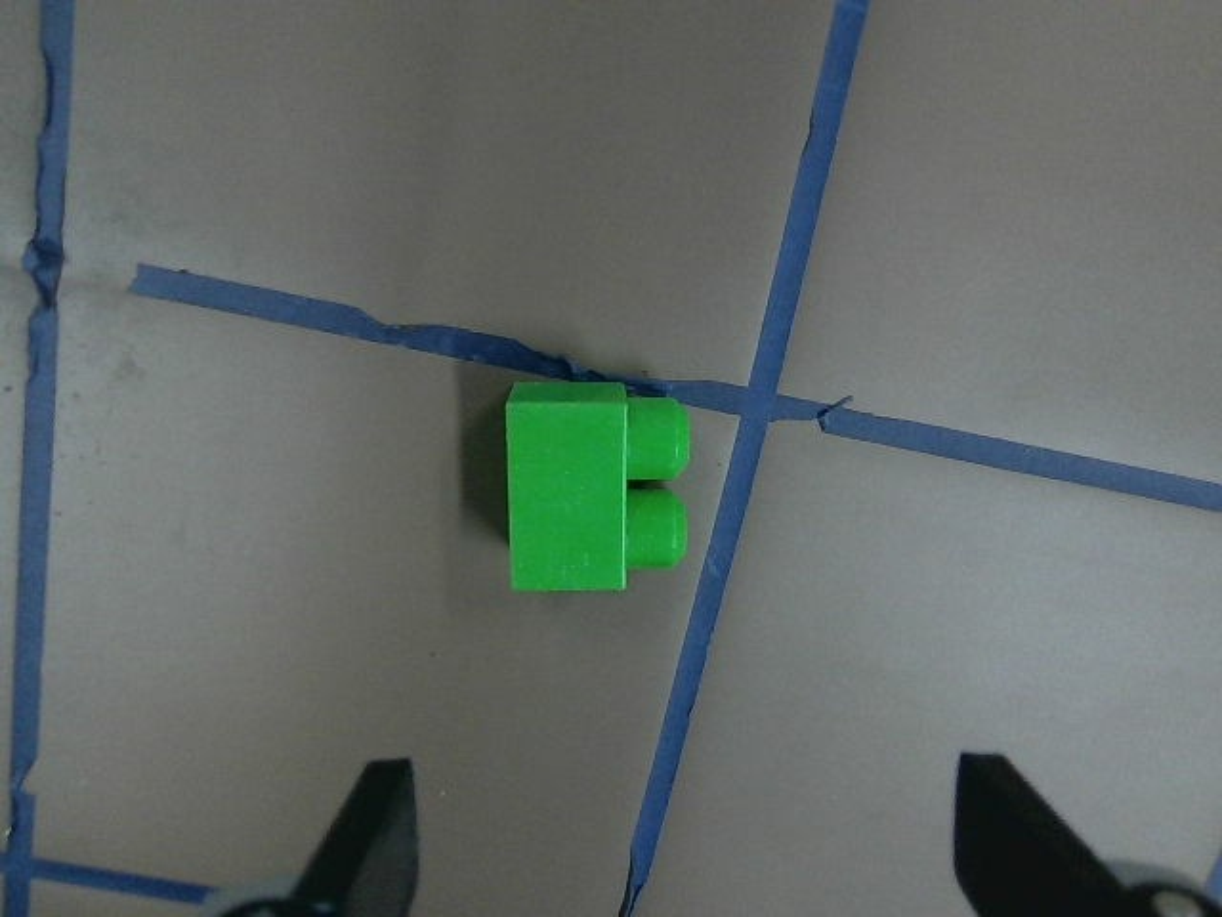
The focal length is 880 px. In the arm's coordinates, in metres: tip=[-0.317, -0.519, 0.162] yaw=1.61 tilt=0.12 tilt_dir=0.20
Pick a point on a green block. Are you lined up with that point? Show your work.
Green block: pixel (587, 440)
Going straight down, the gripper lands at: (645, 557)
Offset right in the image ≈ -0.017 m
Offset up in the image ≈ 0.040 m
Image right, in the arm's axes = (cos(yaw), sin(yaw)) = (cos(1.61), sin(1.61)) = (-0.039, 0.999)
Image up, in the arm's axes = (-sin(yaw), cos(yaw)) = (-0.999, -0.039)
Move = offset right × image right + offset up × image up = -0.017 × (-0.039, 0.999) + 0.040 × (-0.999, -0.039) = (-0.039, -0.019) m
New position = tip + move = (-0.317, -0.519) + (-0.039, -0.019) = (-0.356, -0.538) m
Distance to move = √((-0.039)² + (-0.019)²) = 0.043 m
Lined up (within 0.02 m)? 0.043 ≥ 0.02, so no
